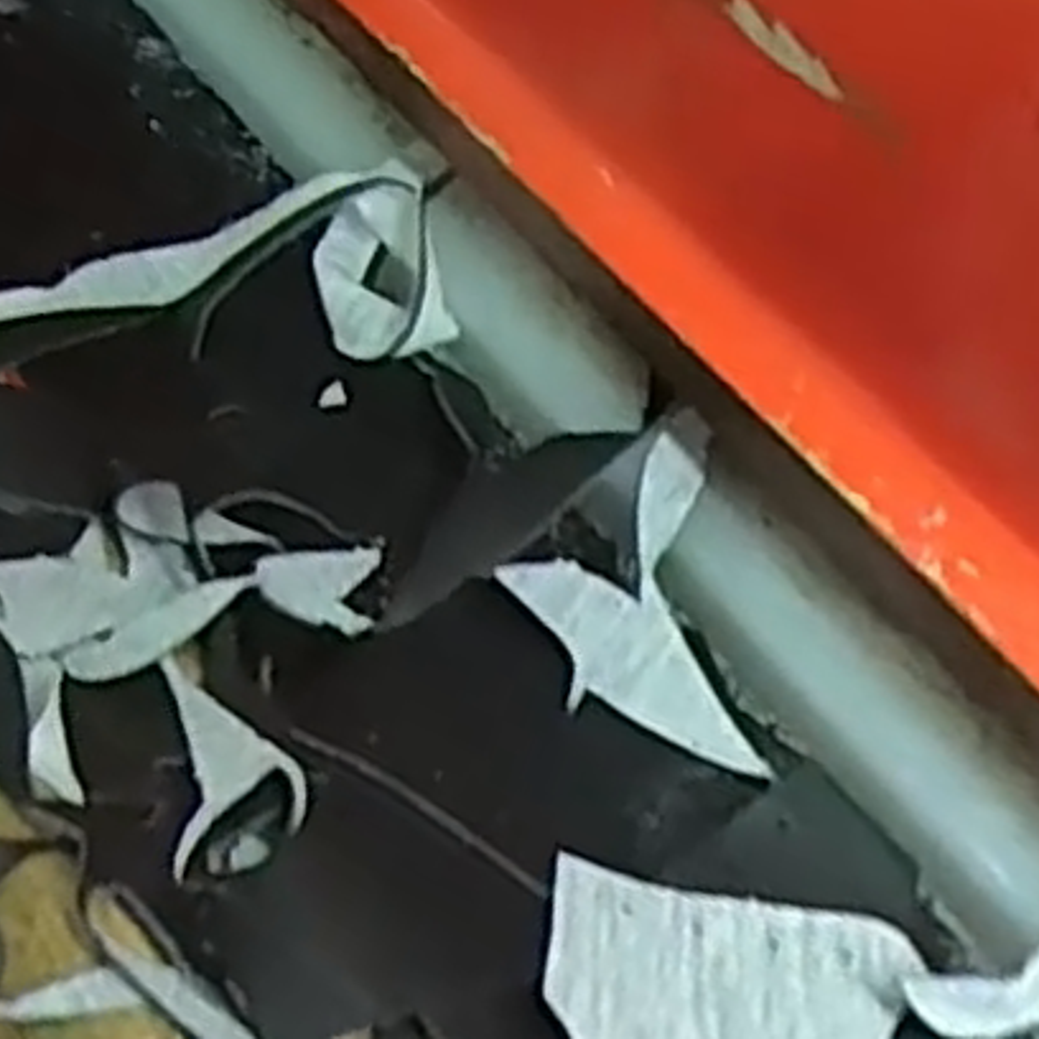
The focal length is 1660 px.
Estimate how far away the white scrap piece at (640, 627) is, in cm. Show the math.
Endpoints: (683, 408), (753, 778)
Actual span ≈ 11.5 cm
Span in pixels = √((753 − 683)² + (778 − 408)²) = 377 px
Depth = focal length × actual span ÷ span in pixels = 1660 × 11.5 ÷ 377 = 50.6 cm
